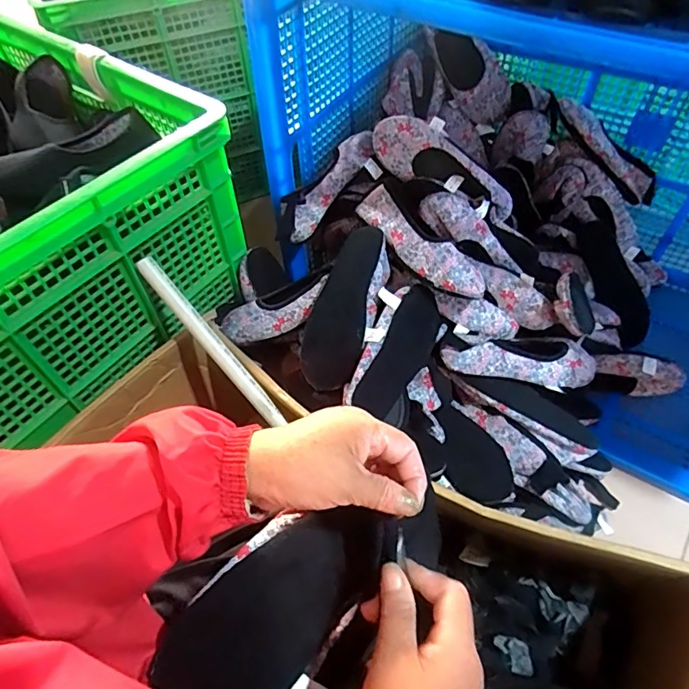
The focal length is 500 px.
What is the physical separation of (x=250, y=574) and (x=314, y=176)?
71.4 centimetres

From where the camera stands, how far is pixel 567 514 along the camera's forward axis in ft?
2.305

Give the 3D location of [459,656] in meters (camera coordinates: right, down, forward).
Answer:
(0.068, 0.186, 0.299)

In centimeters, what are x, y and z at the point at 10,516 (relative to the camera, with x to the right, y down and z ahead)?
(-20.8, 10.7, 31.2)

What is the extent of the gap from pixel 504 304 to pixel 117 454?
0.616 m

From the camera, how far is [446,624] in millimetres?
309

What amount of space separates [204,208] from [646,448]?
0.854 meters

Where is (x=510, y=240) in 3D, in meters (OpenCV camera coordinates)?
(0.283, -0.177, 0.854)

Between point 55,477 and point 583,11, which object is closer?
point 55,477

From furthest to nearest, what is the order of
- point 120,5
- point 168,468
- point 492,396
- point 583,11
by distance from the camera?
point 120,5
point 492,396
point 583,11
point 168,468

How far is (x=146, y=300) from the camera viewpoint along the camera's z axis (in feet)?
2.338

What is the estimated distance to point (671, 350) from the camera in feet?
3.360

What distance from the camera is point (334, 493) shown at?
0.318 meters

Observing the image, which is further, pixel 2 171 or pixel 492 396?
pixel 492 396

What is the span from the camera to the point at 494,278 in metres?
0.772

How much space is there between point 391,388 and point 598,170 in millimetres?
675

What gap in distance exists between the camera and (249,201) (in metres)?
1.397

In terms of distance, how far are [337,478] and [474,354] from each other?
48.5 centimetres

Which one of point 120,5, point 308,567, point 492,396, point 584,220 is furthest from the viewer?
point 584,220

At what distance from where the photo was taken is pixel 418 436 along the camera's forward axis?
28.55 inches

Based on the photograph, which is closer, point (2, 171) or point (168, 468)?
point (168, 468)

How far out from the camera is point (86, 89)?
33.97 inches

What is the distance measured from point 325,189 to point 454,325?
12.69 inches
